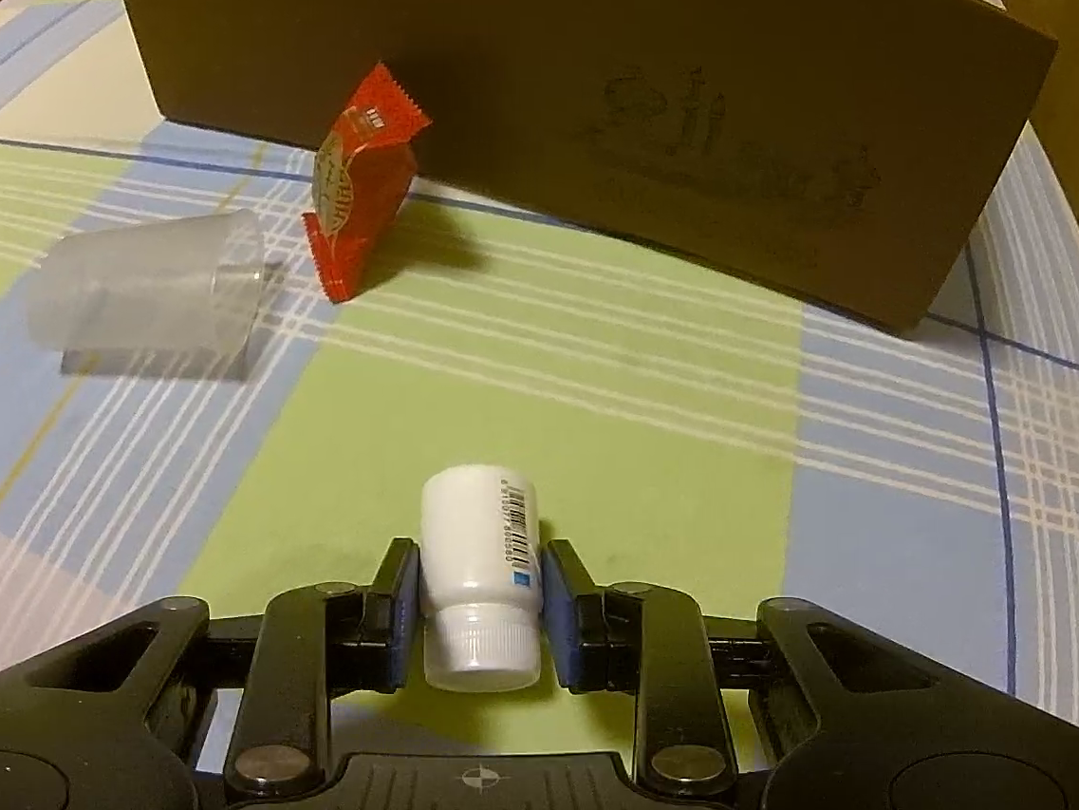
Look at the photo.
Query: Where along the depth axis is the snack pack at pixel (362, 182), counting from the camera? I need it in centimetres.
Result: 21.2 centimetres
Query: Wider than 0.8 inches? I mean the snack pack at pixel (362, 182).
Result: yes
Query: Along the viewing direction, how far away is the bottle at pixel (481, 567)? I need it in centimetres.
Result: 12.9 centimetres
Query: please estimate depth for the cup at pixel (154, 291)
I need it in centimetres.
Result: 20.1 centimetres
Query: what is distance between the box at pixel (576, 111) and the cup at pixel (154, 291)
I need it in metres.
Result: 0.143 metres
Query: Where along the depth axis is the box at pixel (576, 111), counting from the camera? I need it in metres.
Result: 0.211 metres
